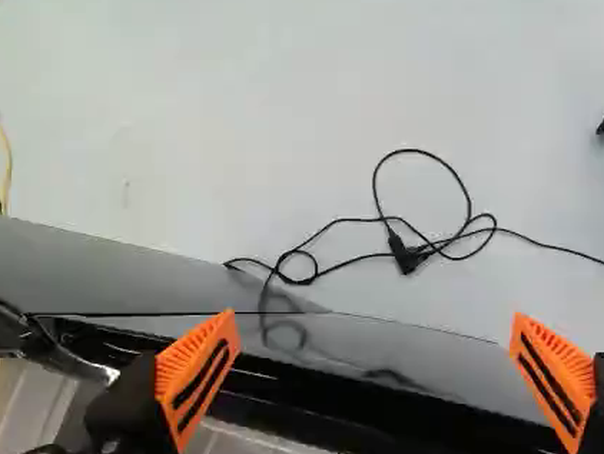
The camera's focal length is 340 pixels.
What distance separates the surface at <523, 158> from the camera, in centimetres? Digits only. 92.2
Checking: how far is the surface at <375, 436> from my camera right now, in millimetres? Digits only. 185
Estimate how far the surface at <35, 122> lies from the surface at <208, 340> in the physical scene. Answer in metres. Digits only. 1.957
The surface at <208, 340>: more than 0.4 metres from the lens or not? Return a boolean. False
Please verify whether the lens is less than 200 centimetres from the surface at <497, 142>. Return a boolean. True
